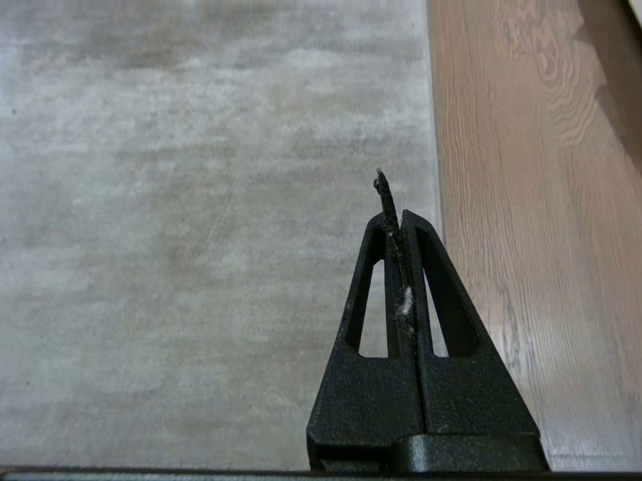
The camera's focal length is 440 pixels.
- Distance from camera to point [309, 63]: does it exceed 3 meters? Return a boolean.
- False
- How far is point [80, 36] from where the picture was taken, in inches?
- About 51.9 inches.
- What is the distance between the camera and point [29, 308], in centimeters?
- About 88.0 centimeters.
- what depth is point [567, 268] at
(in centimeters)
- About 75.9 centimeters.
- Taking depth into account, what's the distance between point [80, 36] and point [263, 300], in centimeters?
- About 104.8 centimeters.
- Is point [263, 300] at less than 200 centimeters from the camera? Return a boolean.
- True
